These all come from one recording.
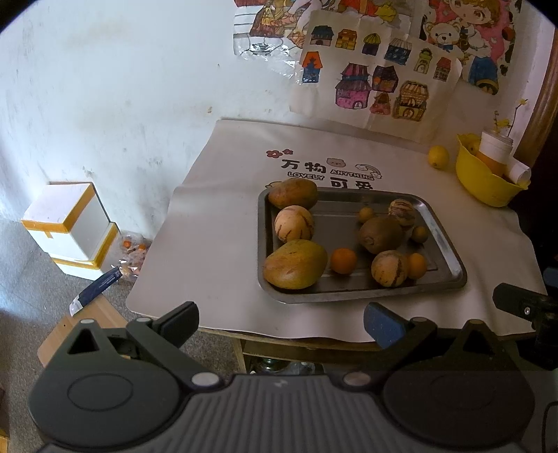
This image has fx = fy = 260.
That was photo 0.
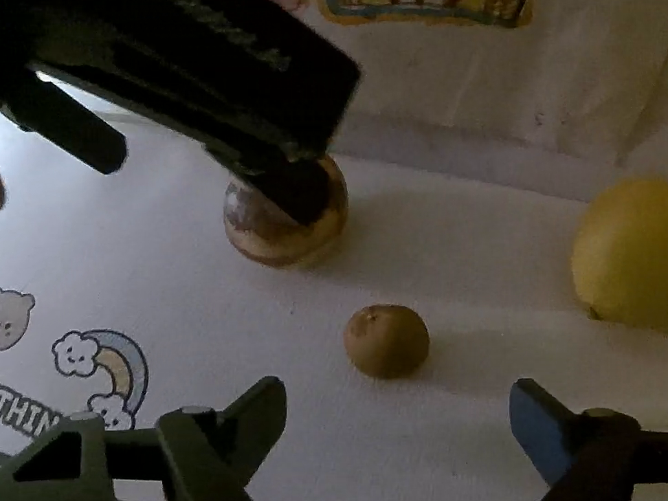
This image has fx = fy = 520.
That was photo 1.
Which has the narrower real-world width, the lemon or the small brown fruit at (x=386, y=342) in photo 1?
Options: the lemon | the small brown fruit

the small brown fruit

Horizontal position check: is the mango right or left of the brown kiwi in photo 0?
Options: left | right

left

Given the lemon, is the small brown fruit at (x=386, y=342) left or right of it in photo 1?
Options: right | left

left

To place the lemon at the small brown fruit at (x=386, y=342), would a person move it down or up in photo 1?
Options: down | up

down

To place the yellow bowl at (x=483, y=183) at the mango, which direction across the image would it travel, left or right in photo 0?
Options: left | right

left

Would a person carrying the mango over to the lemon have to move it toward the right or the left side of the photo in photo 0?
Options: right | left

right

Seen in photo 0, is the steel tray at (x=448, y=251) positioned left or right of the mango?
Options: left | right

right

